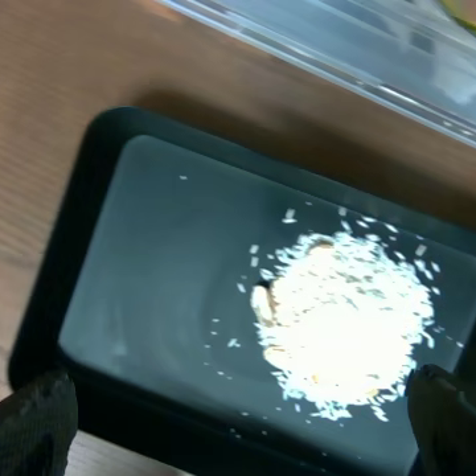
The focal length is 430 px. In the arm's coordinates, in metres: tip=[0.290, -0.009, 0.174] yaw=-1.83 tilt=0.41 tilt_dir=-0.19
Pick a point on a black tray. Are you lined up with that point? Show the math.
Black tray: pixel (176, 397)
Spot straight below the gripper: (243, 279)
Offset right in the picture ≈ -0.045 m
Offset up in the picture ≈ -0.081 m
Picture right, in the arm's axes = (cos(yaw), sin(yaw)) = (cos(-1.83), sin(-1.83)) = (-0.256, -0.967)
Picture up, in the arm's axes = (-sin(yaw), cos(yaw)) = (0.967, -0.256)
Move = offset right · picture right + offset up · picture up = -0.045 · (-0.256, -0.967) + (-0.081) · (0.967, -0.256) = (-0.067, 0.064) m
Goal = tip + move = (0.290, -0.009) + (-0.067, 0.064) = (0.223, 0.055) m
Length of the move = √((-0.067)² + 0.064²) = 0.093 m
Lined up (within 0.02 m)? 0.093 ≥ 0.02, so no
